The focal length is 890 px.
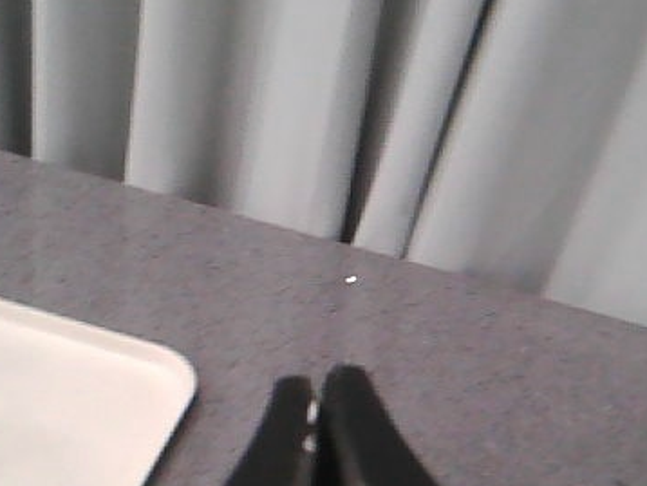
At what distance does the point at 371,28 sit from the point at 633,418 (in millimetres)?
320

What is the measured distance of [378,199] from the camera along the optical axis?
0.70 metres

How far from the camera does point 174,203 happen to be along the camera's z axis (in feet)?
2.38

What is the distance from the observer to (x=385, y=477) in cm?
8.6

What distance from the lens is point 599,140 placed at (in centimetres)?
67.3

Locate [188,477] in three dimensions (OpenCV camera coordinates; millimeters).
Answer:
(-71, 124, 479)

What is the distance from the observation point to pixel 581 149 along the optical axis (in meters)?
0.68

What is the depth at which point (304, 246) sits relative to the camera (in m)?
0.70

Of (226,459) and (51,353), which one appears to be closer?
(226,459)

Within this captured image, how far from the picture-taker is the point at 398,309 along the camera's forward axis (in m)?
0.65

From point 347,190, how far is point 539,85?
170mm

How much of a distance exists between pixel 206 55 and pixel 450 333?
0.932 feet

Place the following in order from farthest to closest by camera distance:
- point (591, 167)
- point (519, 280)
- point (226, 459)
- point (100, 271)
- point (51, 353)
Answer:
point (519, 280) → point (591, 167) → point (100, 271) → point (51, 353) → point (226, 459)

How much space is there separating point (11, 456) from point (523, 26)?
1.368 feet

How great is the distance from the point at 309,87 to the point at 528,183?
0.599 feet

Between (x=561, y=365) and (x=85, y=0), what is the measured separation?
0.45 m

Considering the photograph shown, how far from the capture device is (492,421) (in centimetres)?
56.4

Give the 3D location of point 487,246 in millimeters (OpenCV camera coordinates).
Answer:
(130, 3, 707)

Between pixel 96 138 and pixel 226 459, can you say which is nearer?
pixel 226 459

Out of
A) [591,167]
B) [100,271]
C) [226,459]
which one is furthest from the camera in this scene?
[591,167]

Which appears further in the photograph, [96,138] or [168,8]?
[96,138]

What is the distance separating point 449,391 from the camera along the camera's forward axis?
22.92 inches

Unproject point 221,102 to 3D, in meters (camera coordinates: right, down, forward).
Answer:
(-0.083, -0.115, 0.719)
